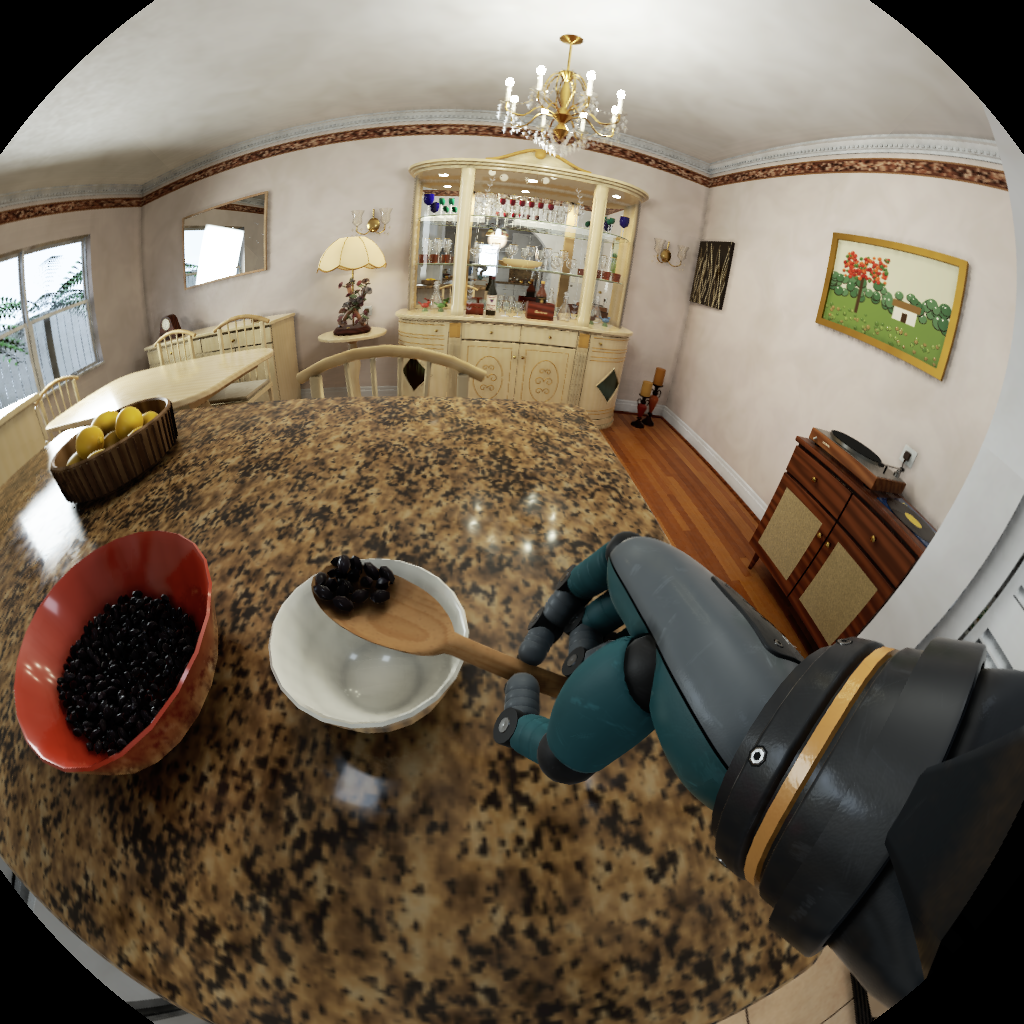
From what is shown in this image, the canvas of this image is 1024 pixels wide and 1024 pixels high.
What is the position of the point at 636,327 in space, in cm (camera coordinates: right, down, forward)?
(111.6, -165.4, 297.2)

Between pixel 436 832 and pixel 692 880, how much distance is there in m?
0.166

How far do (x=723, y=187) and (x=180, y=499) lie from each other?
12.581 feet

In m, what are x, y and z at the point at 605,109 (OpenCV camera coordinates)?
(0.653, -2.811, 1.477)

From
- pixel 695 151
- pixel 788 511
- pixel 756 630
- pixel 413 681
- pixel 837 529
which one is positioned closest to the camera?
pixel 756 630

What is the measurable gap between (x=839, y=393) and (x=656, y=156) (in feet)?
8.110

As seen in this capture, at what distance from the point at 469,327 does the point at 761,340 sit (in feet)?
6.790

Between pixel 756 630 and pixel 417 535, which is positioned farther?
pixel 417 535

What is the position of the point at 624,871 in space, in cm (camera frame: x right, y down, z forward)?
(6.8, 21.7, 14.6)

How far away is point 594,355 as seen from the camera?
262.6 centimetres

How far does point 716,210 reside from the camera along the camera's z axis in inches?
84.08

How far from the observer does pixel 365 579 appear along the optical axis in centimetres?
18.6

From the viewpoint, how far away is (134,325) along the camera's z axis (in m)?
2.030

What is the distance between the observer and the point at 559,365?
2.655 metres

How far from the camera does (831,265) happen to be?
123.8 cm

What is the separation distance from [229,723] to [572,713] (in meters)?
0.261

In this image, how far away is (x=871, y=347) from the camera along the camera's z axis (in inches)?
45.34

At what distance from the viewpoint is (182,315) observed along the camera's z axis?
2.299m

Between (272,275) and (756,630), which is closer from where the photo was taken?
(756,630)

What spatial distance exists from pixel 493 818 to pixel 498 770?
0.034 m

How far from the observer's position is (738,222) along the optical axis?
6.333 feet

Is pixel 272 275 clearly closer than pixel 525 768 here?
No

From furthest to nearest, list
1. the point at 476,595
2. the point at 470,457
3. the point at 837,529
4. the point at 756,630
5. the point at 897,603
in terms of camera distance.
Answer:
the point at 837,529 > the point at 897,603 > the point at 470,457 > the point at 476,595 > the point at 756,630
